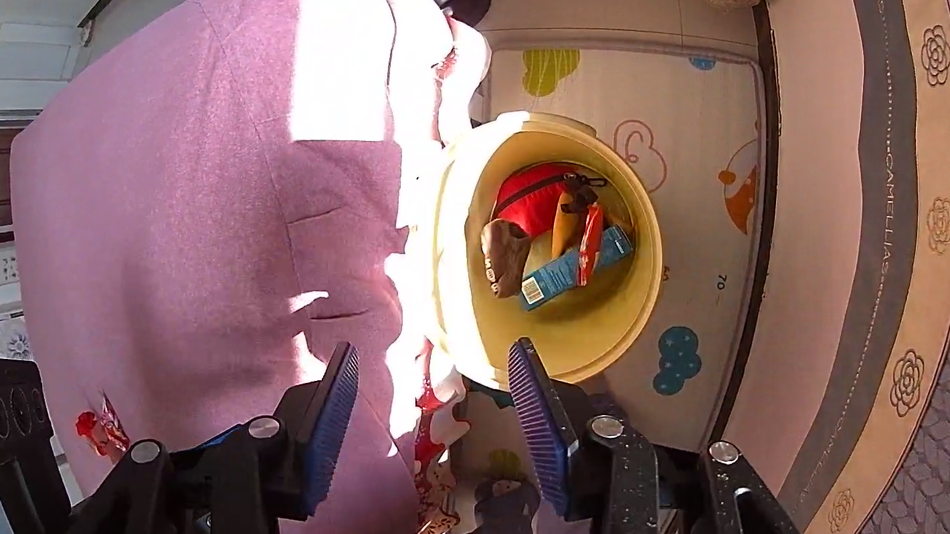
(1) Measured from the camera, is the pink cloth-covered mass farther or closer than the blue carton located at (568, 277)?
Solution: closer
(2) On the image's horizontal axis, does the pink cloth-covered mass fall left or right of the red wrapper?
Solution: left
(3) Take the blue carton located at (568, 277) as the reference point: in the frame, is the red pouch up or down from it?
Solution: up
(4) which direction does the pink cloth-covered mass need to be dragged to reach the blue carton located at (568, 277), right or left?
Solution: right
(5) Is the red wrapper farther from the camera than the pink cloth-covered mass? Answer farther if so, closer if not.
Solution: farther
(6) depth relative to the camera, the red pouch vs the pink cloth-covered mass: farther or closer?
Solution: farther
